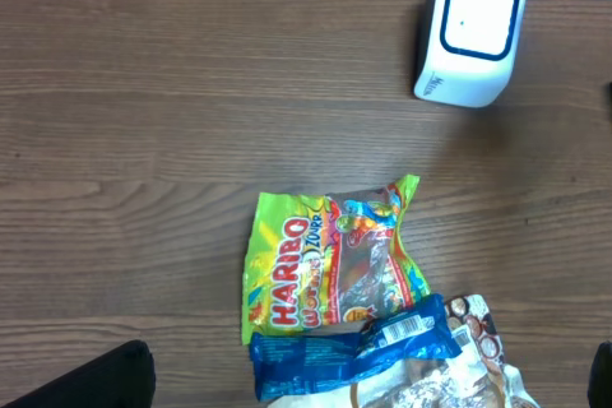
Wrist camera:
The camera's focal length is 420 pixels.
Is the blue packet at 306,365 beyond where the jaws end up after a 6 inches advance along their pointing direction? Yes.
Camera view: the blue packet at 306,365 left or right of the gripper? Left.
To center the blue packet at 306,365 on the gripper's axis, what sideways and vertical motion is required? Left by 2.0 inches, down by 7.8 inches.
